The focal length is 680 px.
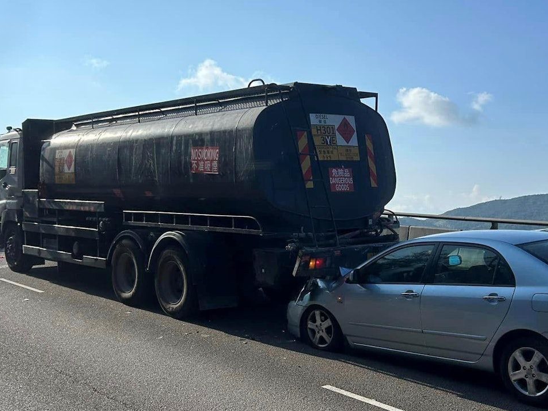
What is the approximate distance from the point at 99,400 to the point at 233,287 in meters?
3.75

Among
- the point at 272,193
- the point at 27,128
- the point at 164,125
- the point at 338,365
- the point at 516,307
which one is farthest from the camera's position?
the point at 27,128

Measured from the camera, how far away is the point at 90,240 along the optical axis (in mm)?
12203

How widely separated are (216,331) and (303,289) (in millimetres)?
1614

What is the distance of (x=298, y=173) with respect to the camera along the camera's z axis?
28.9ft

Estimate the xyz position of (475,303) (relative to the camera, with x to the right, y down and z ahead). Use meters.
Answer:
(1.81, 0.88, 6.01)

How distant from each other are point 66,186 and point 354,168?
20.0ft

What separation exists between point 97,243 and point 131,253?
1.38 m

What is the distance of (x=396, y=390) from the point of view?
6.13 metres

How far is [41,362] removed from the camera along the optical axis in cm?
719

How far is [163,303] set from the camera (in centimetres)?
1001

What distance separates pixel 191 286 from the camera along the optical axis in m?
9.33

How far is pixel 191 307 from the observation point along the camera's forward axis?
9.41m

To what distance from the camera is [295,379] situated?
6524 mm

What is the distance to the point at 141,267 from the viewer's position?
10534 millimetres

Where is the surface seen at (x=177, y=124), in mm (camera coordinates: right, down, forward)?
(-1434, -1205, 10121)

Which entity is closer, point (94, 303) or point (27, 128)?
point (94, 303)

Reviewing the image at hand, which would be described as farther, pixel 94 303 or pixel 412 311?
pixel 94 303

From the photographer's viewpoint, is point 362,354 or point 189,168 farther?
point 189,168

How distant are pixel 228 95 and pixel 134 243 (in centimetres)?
288

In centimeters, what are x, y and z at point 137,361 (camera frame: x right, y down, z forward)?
(-146, 167, 727)

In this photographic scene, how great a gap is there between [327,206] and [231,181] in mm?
1340

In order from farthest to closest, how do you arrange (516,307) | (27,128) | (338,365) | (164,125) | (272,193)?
(27,128)
(164,125)
(272,193)
(338,365)
(516,307)
